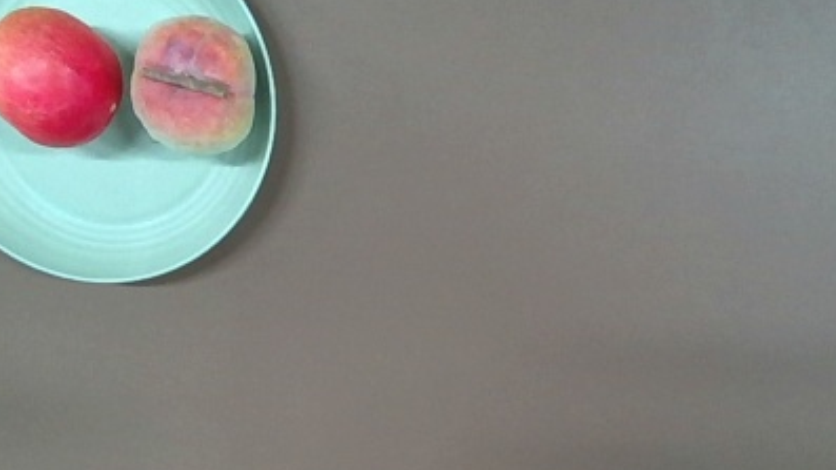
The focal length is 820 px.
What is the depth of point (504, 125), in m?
0.53
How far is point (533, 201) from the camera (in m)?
0.55
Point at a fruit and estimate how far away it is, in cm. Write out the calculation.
Pixel: (47, 70)
Opposite edges: (49, 9), (49, 146)
Size in pixels = 146 - 9 = 137 px
True size: about 7.7 cm
Depth = focal length * true size / size in pixels = 820 * 7.7 / 137 = 46.1 cm
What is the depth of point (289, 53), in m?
0.52
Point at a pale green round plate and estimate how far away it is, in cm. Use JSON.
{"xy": [121, 207], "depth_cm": 53.9}
